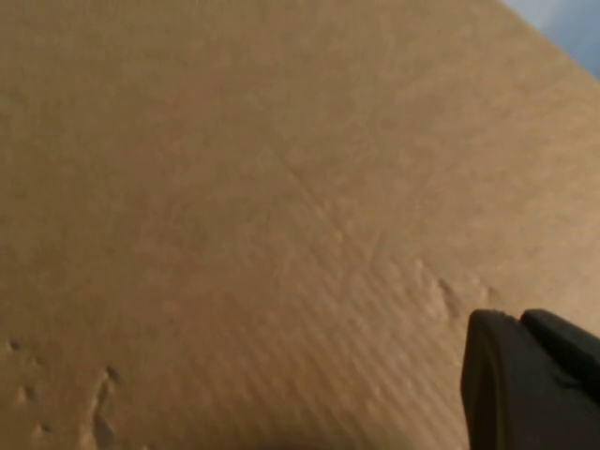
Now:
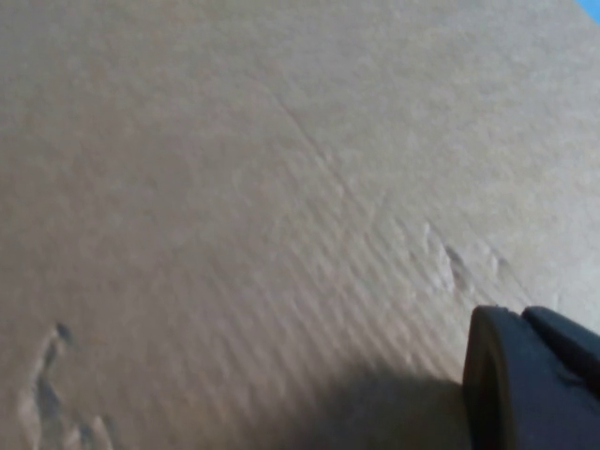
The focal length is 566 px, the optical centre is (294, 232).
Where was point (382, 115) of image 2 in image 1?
[373, 165]
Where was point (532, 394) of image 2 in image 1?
on the gripper
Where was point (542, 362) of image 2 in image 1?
on the gripper
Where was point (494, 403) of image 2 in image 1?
on the gripper
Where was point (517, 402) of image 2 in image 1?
on the gripper
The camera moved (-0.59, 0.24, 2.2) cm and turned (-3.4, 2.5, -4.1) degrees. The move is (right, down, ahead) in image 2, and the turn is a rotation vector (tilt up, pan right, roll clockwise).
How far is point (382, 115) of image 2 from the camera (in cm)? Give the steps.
Same point in image 1: (373, 165)
Lens distortion: small
Corrected for the turn = (373, 165) rotated by (3.4, -2.5, 4.1) degrees = (354, 136)
Parallax in x = 354 - 382 = -28 px
Pixels from centre = 354 - 294 = 60 px
Depth = (focal length * move right - pixels from centre * move ahead) / parallax = (566 * (-0.59) - 60 * 2.2) / (-28) = (-333.94 - 132) / (-28) = -465.94 / (-28) = 16.6 cm
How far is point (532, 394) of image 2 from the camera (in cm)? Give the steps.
Same point in image 1: it moves with the camera, so can't triangulate
Estimated depth ~ 8.3 cm
